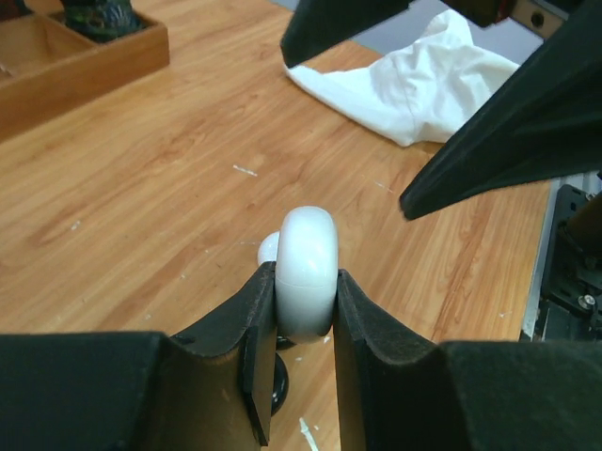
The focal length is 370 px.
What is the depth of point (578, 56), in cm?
8.2
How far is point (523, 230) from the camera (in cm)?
40.1
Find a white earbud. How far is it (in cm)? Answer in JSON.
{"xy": [306, 256], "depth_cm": 11.5}
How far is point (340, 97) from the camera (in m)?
0.48
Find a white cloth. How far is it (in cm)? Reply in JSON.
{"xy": [425, 88], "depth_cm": 47.0}
